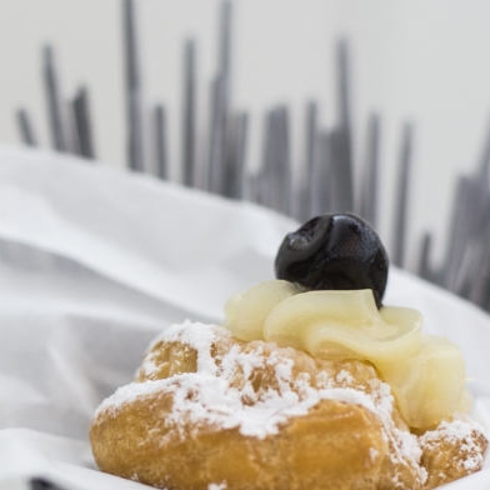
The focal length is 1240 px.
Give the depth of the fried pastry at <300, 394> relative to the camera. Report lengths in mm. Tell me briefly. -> Close to 226 mm.
